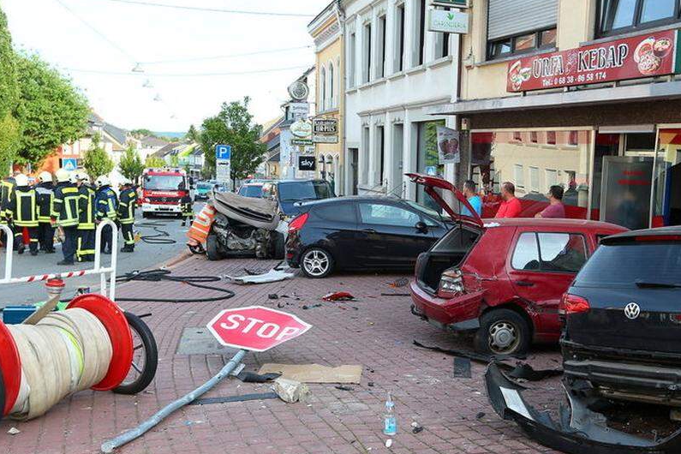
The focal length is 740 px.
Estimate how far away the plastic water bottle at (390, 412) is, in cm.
539.1
